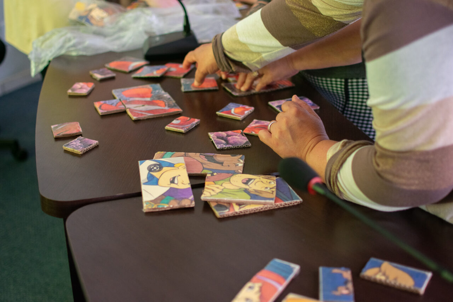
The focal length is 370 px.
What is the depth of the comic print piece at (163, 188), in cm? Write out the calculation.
Opposite edges: (163, 158), (168, 209)
Actual size: about 9.7 cm
Apparent size = sqrt((168 - 163)^2 + (209 - 158)^2) = 51 px
Distance from the camera = focal length * actual size / apparent size = 370 * 9.7 / 51 = 70.4 cm
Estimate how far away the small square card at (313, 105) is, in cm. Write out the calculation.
Opposite edges: (270, 105), (314, 103)
Actual size: about 12.9 cm
Apparent size = sqrt((314 - 270)^2 + (105 - 103)^2) = 44 px
Distance from the camera = focal length * actual size / apparent size = 370 * 12.9 / 44 = 108.5 cm
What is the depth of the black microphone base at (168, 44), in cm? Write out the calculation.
Opposite edges: (144, 52), (198, 42)
Actual size: about 21.4 cm
Apparent size = sqrt((198 - 144)^2 + (52 - 42)^2) = 55 px
Distance from the camera = focal length * actual size / apparent size = 370 * 21.4 / 55 = 144.0 cm
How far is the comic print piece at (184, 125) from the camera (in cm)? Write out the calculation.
Opposite edges: (164, 128), (199, 120)
Actual size: about 9.1 cm
Apparent size = sqrt((199 - 164)^2 + (128 - 120)^2) = 36 px
Distance from the camera = focal length * actual size / apparent size = 370 * 9.1 / 36 = 93.5 cm
